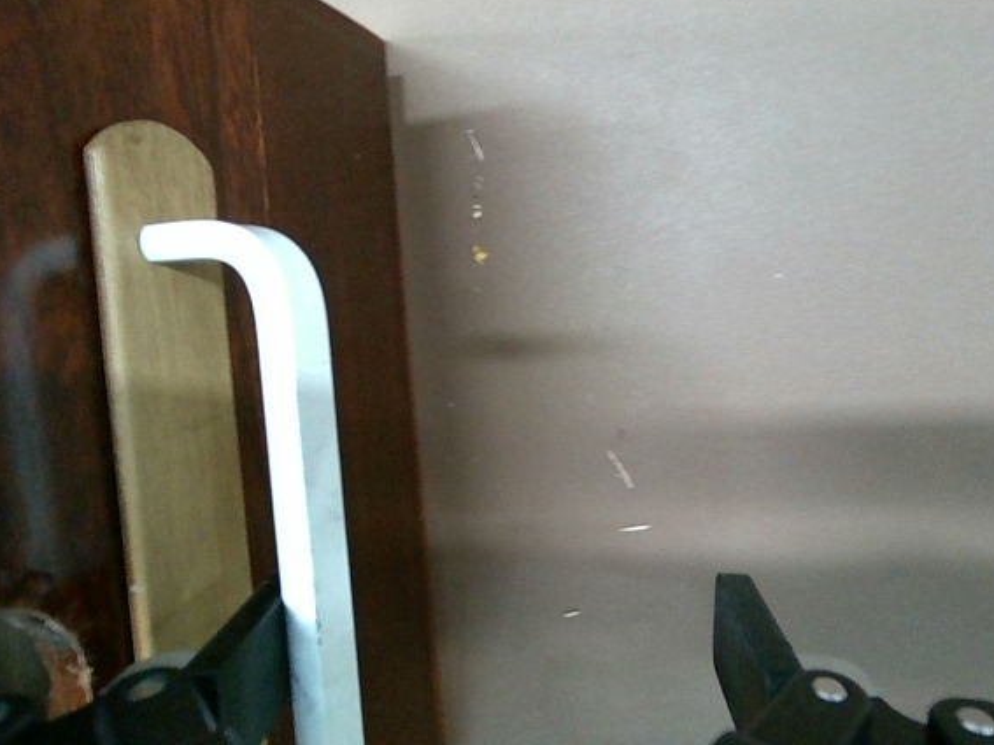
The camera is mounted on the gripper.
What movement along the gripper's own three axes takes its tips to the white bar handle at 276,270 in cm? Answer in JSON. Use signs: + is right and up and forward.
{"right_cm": -4.3, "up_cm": 7.7, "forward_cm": -2.9}
